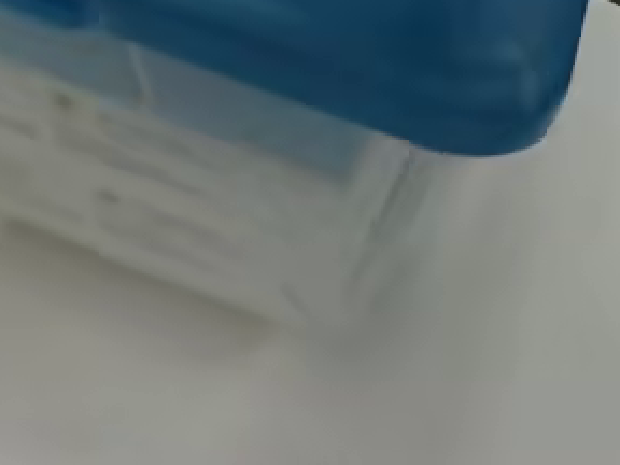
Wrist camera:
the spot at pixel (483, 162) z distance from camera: 19.6 in
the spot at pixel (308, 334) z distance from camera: 15.9 in
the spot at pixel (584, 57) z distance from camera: 21.9 in
